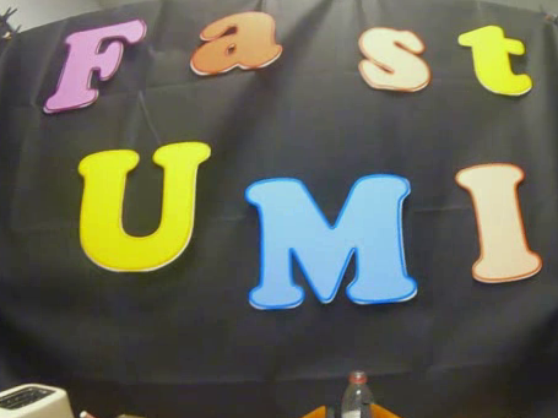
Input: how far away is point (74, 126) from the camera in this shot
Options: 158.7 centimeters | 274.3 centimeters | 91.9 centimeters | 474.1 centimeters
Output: 91.9 centimeters
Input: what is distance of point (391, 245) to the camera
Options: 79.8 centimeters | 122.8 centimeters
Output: 79.8 centimeters
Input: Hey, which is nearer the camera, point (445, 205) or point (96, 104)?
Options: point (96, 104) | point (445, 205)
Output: point (445, 205)
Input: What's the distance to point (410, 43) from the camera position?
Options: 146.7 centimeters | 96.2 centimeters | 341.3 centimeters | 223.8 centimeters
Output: 96.2 centimeters
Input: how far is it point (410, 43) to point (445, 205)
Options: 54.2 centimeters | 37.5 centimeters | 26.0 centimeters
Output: 54.2 centimeters
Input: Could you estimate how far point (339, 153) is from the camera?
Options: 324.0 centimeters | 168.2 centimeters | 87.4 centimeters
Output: 87.4 centimeters
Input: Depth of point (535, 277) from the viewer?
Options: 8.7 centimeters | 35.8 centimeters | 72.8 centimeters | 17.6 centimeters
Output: 72.8 centimeters
